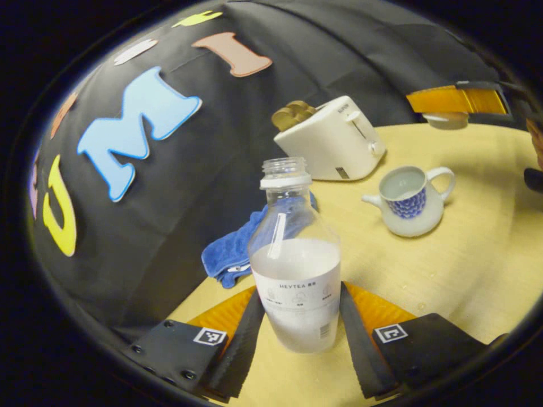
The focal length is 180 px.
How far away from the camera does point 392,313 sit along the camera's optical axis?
69 millimetres

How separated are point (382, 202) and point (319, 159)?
199mm

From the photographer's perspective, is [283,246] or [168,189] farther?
[168,189]

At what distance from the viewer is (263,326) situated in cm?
22.4

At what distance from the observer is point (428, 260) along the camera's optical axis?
134 millimetres

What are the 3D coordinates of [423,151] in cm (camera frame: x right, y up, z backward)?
(30.6, 12.8, -25.7)

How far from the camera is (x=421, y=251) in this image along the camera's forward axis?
5.88 inches

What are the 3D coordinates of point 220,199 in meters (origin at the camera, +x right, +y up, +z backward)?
(-0.135, 0.011, -0.468)

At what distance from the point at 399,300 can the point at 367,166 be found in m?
0.275

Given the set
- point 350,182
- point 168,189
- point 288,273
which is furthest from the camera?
point 168,189

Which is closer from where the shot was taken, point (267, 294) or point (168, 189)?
point (267, 294)

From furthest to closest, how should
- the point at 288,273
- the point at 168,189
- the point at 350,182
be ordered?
the point at 168,189
the point at 350,182
the point at 288,273

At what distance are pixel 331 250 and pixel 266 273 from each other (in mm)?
42

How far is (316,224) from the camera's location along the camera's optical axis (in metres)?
0.105

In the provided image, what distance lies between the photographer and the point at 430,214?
146 mm

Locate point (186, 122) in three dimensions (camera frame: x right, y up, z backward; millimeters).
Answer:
(-224, 232, -385)

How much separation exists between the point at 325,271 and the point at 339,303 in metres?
0.049

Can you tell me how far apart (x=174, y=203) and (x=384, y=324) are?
1.651 ft

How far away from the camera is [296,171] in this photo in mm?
104

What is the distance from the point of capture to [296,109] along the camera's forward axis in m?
0.312

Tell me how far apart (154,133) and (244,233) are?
38.9 centimetres

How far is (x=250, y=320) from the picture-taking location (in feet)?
0.295
